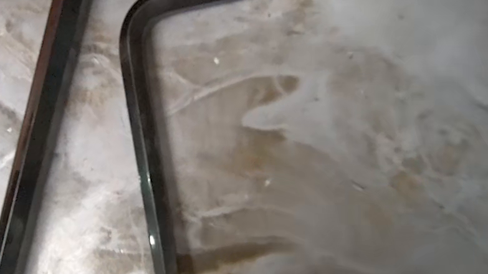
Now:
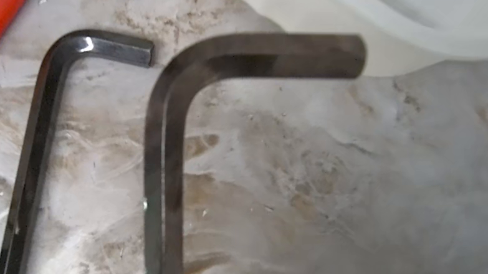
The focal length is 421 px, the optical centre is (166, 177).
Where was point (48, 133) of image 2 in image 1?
[69, 56]
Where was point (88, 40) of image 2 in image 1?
out of view
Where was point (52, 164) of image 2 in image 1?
[73, 98]
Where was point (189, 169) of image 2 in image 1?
[251, 121]
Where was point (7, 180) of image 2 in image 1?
[16, 114]
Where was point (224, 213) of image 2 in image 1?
[295, 187]
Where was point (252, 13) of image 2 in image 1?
out of view
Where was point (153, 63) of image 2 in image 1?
out of view
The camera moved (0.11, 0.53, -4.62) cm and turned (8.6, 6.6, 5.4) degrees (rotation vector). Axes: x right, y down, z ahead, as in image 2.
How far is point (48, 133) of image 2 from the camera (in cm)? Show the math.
Match in image 1: (69, 56)
Lens distortion: small, but non-square pixels can throw off triangulation
Depth by eye: about 18.3 cm
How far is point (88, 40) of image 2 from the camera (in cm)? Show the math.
Match in image 1: out of view, so can't triangulate
Depth by eye: about 18.1 cm
